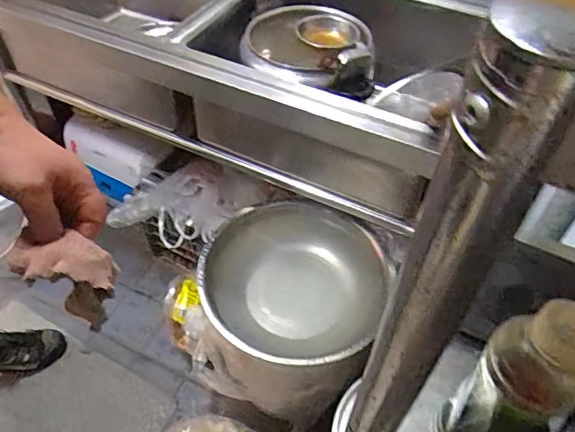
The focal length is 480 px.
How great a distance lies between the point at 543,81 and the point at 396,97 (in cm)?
115.0

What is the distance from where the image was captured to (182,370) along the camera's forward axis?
4.360 feet

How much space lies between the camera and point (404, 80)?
118.3cm

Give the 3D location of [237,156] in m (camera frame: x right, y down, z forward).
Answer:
(-0.108, -0.129, 1.051)

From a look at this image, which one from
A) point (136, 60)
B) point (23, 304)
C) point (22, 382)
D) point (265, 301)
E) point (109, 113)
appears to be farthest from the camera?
point (23, 304)

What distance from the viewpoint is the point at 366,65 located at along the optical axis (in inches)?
35.54

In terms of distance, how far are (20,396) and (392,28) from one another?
1.313 meters

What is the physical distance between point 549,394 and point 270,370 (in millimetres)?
670

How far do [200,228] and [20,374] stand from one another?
61.4 centimetres

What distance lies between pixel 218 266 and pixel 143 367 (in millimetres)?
508

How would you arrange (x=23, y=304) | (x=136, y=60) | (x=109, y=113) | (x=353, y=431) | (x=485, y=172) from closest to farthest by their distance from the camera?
(x=485, y=172) → (x=353, y=431) → (x=136, y=60) → (x=109, y=113) → (x=23, y=304)

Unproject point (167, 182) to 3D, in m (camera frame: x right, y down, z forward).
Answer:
(-0.340, -0.096, 1.370)

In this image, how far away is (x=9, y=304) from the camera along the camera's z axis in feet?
4.797

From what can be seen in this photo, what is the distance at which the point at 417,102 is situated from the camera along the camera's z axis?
1.216 metres

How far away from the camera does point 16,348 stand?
123.3 centimetres

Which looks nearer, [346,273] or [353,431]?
[353,431]

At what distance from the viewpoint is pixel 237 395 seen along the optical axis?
106.4cm

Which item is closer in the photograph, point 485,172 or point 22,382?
point 485,172

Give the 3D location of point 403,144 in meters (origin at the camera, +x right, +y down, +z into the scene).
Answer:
(0.180, -0.110, 0.744)

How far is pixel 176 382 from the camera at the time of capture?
130.9cm

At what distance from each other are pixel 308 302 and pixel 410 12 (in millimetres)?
695

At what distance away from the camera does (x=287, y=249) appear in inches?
42.17

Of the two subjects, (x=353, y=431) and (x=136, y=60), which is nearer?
(x=353, y=431)
